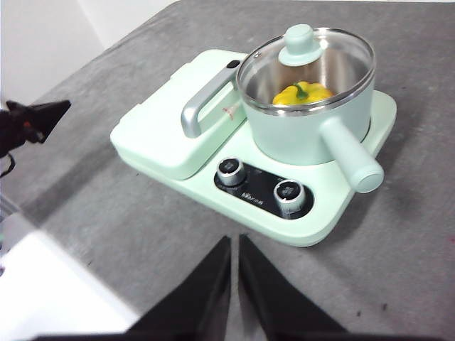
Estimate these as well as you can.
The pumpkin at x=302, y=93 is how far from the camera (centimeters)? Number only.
39.5
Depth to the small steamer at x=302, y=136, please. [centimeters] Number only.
35.5
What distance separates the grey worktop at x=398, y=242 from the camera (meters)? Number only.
0.357
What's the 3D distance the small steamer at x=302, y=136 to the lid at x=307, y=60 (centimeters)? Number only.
8.3
